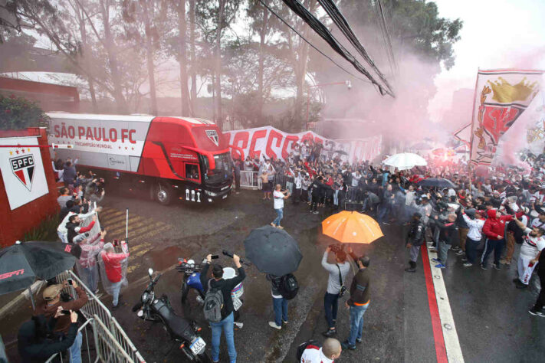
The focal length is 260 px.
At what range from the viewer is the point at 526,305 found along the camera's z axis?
5.36m

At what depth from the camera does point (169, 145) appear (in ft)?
34.0

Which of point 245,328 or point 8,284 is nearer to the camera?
point 8,284

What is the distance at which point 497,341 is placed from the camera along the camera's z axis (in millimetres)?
4473

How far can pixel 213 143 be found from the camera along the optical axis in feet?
35.2

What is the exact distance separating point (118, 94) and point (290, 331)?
24235 millimetres

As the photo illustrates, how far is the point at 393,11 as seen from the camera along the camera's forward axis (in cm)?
2530

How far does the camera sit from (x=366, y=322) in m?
4.92

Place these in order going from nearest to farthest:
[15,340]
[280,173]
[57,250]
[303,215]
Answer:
1. [57,250]
2. [15,340]
3. [303,215]
4. [280,173]

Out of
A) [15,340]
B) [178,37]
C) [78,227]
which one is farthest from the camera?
[178,37]

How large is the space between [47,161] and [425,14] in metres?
32.2

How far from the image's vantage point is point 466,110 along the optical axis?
28328 millimetres

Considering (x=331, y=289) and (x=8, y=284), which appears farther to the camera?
(x=331, y=289)

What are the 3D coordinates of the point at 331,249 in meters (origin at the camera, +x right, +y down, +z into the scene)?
(0.96, 1.11, 4.29)

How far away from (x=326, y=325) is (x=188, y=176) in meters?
7.52

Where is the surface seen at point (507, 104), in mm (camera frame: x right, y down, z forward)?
(7256, -2375, 8094)

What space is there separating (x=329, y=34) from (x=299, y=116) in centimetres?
1734

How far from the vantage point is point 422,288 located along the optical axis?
5910mm

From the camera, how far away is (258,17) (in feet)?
68.4

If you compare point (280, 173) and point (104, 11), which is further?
point (104, 11)

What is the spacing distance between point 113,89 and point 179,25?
42.4 feet

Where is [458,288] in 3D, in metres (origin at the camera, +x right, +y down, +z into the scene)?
(4.19, 2.41, 5.91)

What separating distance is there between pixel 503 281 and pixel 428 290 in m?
2.00
